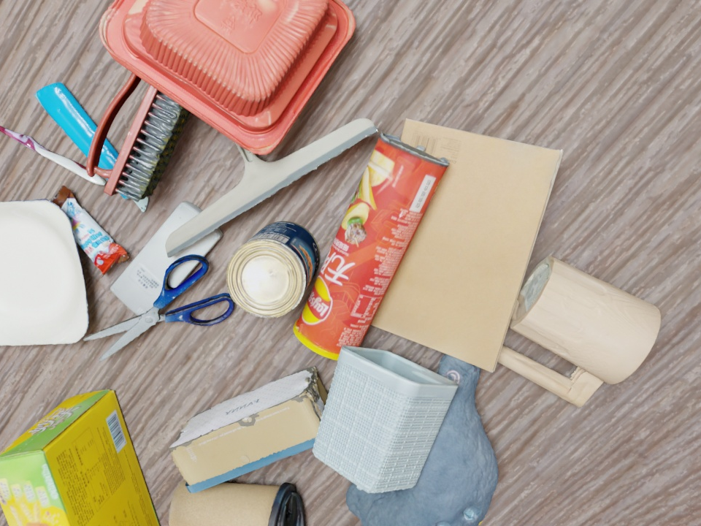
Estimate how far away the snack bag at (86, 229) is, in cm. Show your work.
Edge pixels: (59, 190), (124, 261)
Physical size across the view ≈ 10.4 cm
Apparent size = √((124 - 59)² + (261 - 190)²) = 96 px
Focal length ≈ 670 px
Depth = focal length × physical size / apparent size = 670 × 10.4 / 96 = 72.6 cm
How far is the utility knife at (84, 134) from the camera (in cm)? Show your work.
Edge pixels: (43, 86), (146, 210)
Physical size across the view ≈ 17.0 cm
Apparent size = √((146 - 43)² + (210 - 86)²) = 161 px
Depth = focal length × physical size / apparent size = 670 × 17.0 / 161 = 70.7 cm
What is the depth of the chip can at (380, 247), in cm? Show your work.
Edge pixels: (415, 147), (320, 355)
Physical size across the view ≈ 21.9 cm
Apparent size = √((415 - 320)² + (355 - 147)²) = 229 px
Depth = focal length × physical size / apparent size = 670 × 21.9 / 229 = 64.1 cm
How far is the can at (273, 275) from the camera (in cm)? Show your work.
Edge pixels: (274, 222), (274, 317)
Physical size across the view ≈ 9.3 cm
Apparent size = 317 - 222 = 95 px
Depth = focal length × physical size / apparent size = 670 × 9.3 / 95 = 65.6 cm
